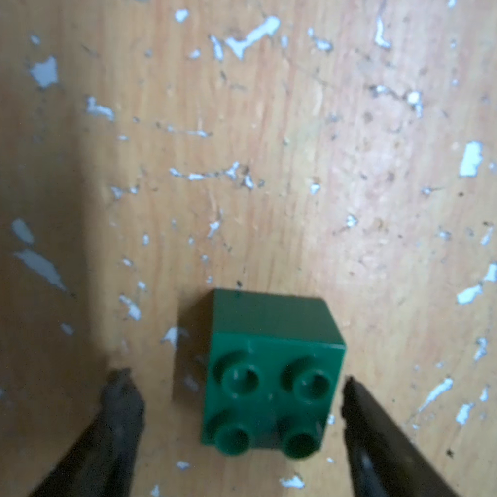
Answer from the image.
- Would the dark green brick make it through a 1 centimetre-wide passage? Format: JSON
- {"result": false}
- What distance separates the dark green brick from the camera, in centimetres? Round it. Format: JSON
- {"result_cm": 7}
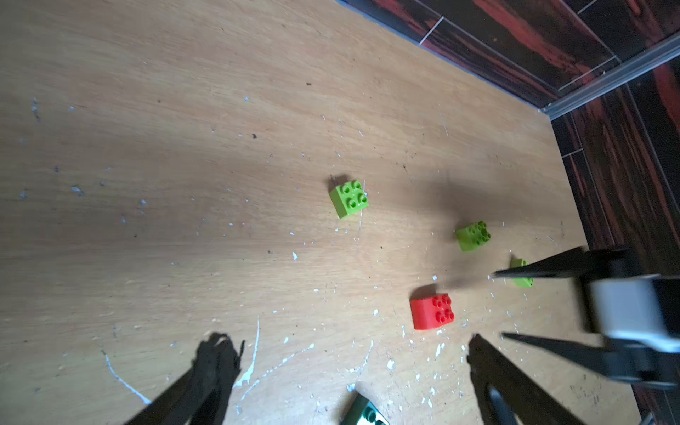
- Would the lime green lego brick @ (348, 197) make it through a 2 centimetres-wide passage? Format: JSON
- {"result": false}
- What distance separates the lime green lego brick @ (348, 197) from the camera, in centimetres? Round it. Format: JSON
- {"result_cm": 26}
